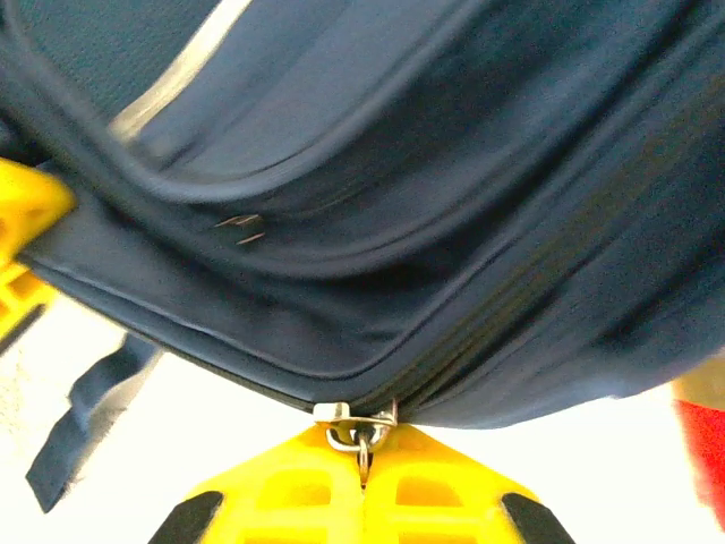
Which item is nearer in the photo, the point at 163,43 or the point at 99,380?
the point at 163,43

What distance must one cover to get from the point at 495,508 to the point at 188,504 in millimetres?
42

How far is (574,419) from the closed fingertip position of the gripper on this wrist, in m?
0.101

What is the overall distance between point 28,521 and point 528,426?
0.256 metres

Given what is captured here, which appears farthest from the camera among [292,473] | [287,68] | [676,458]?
[676,458]

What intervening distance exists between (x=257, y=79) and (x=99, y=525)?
22.6cm

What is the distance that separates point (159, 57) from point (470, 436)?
164mm

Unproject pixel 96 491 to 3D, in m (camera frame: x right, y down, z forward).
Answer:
(-0.133, 0.108, 0.221)

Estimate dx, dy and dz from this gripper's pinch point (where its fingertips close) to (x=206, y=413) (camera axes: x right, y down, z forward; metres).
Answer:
(-0.074, 0.028, 0.115)

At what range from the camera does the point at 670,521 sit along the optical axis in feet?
0.472

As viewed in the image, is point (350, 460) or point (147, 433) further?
point (147, 433)

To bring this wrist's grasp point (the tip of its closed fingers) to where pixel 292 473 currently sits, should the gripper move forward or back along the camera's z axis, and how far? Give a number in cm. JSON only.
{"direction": "back", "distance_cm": 2.2}

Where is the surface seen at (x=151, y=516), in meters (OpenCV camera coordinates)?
(-0.100, 0.114, 0.208)

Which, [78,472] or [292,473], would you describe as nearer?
[292,473]

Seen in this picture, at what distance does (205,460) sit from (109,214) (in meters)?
0.124

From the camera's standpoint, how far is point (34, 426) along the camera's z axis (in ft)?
0.798

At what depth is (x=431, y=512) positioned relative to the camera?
6.0cm

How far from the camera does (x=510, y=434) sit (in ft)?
0.539

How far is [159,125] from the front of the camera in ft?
0.410

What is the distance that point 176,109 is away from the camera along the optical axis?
0.123 m

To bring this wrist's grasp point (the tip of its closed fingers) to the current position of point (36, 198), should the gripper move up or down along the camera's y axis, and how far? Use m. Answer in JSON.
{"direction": "up", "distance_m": 0.059}

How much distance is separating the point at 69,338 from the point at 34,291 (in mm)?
128

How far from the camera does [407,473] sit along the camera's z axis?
2.79 inches

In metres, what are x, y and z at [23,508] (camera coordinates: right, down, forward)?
(-0.180, 0.123, 0.235)

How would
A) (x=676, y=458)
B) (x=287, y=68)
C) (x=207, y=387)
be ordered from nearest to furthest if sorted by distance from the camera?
(x=287, y=68), (x=676, y=458), (x=207, y=387)

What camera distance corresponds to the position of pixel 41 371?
0.818 ft

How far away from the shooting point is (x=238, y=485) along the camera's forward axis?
66 millimetres
